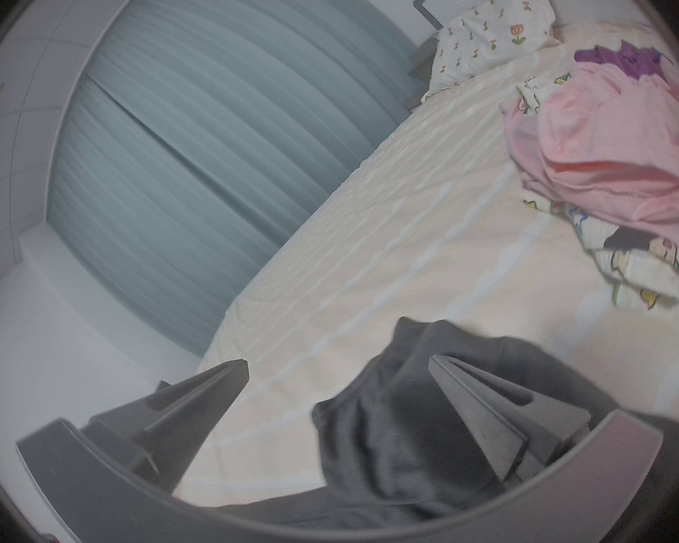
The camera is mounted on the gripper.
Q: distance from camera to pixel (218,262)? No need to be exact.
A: The depth is 137 cm.
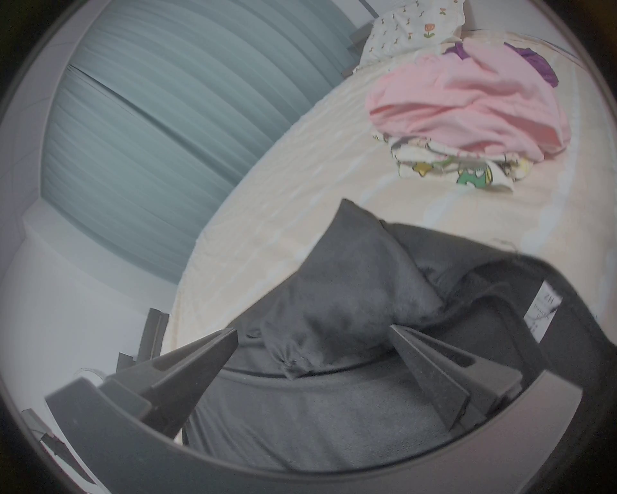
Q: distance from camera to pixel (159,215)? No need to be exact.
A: The depth is 130 cm.
